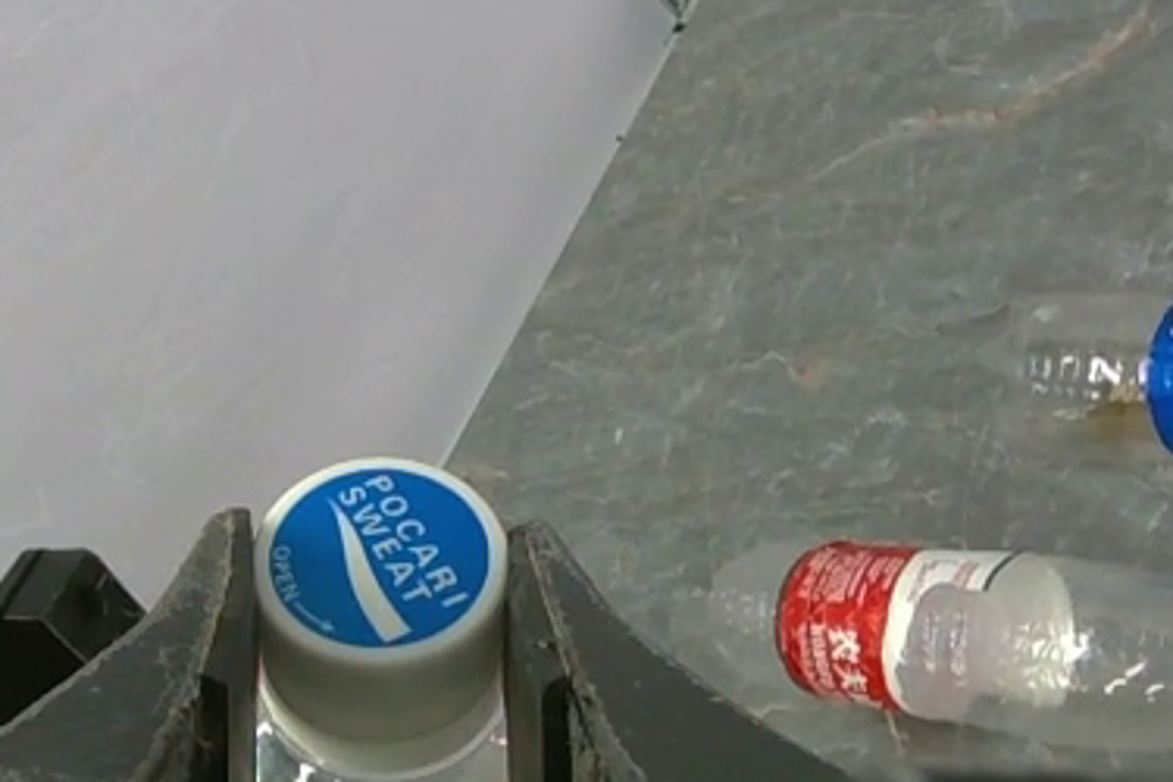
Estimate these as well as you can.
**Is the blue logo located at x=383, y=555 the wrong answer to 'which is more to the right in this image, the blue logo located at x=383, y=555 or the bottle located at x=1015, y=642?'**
Yes.

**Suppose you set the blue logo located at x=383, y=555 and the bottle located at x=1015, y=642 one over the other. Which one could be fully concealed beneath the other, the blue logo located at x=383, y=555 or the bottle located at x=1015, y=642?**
The blue logo.

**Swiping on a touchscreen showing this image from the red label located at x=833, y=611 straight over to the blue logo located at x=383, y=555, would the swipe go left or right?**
Left.

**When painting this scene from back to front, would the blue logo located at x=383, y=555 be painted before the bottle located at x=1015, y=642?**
No.

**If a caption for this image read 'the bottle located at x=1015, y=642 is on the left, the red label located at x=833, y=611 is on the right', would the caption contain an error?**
Yes.

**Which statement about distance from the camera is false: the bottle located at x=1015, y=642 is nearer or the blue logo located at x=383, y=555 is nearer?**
The bottle is nearer.

